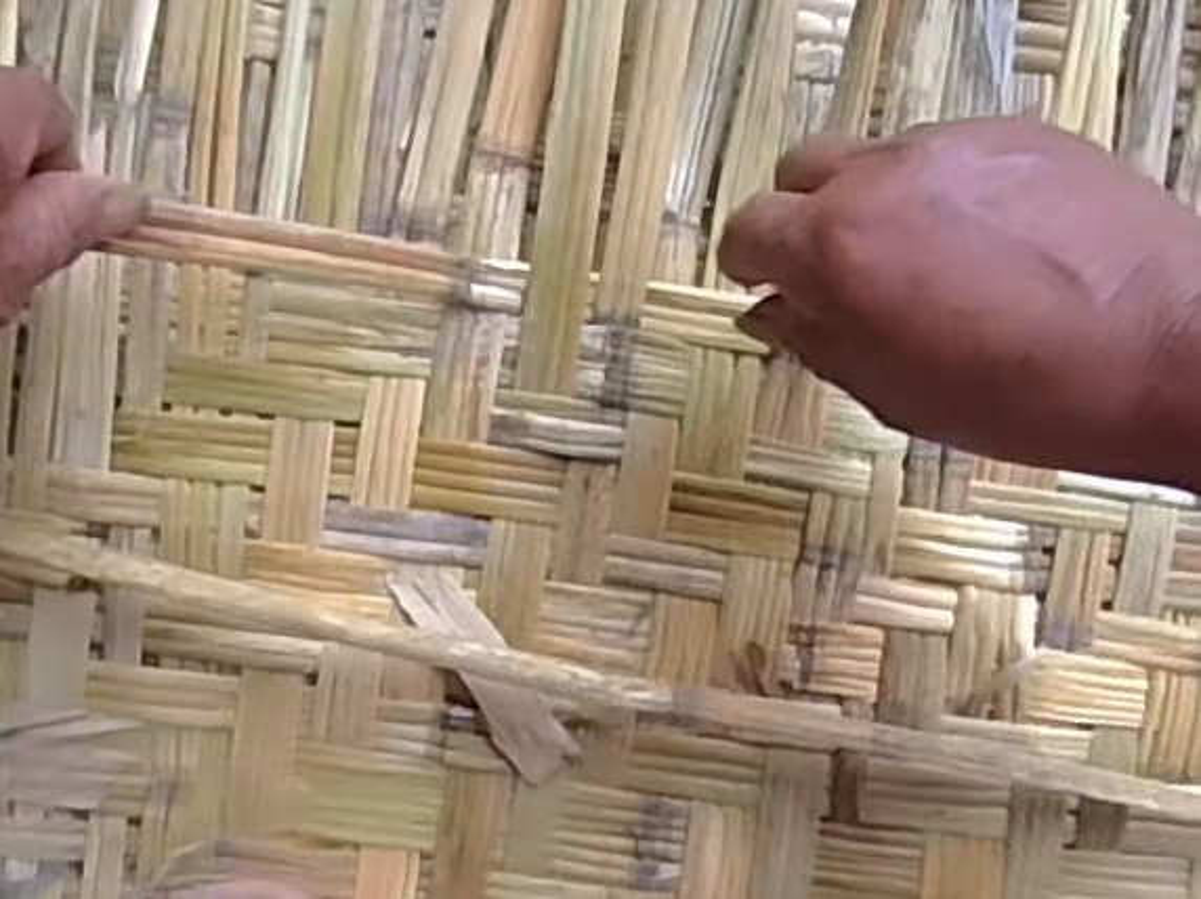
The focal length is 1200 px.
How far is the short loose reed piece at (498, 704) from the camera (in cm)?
40.3
